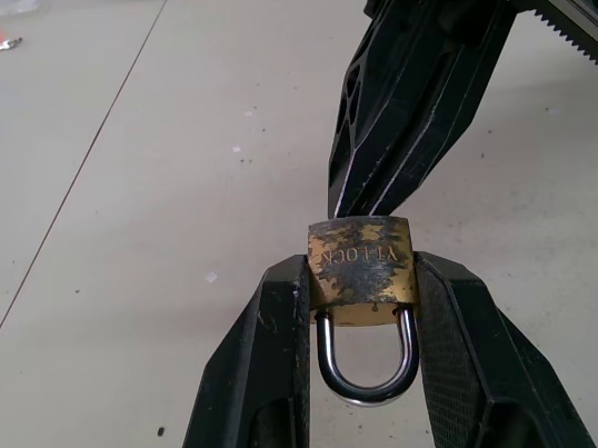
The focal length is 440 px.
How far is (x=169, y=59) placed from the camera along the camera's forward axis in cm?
33.4

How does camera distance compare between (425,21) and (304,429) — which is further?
(425,21)

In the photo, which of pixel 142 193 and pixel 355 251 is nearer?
pixel 355 251

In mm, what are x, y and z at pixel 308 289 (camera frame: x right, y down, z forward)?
(2, 14, 91)

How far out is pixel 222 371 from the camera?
0.217 ft

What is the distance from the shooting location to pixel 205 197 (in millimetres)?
233

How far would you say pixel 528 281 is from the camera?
0.17 metres

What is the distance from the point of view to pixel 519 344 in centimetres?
6.5

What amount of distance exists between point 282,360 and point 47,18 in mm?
466

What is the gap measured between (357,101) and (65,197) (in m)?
0.20

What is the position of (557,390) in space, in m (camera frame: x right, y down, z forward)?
(0.036, 0.023, 0.058)

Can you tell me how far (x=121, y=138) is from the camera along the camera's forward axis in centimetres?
27.7

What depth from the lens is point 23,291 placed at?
0.21m

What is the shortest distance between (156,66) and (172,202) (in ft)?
0.49

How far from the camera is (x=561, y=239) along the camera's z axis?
0.604 feet

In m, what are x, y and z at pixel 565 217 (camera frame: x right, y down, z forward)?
(0.120, -0.003, 0.192)

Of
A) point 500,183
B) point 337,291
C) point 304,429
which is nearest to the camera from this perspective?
point 304,429

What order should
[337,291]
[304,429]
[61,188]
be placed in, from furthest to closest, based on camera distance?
[61,188], [337,291], [304,429]

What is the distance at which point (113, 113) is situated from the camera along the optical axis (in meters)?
0.30

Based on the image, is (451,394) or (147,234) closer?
(451,394)

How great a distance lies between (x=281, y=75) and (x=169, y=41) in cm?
11.4

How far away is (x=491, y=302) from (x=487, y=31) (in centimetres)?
6.9
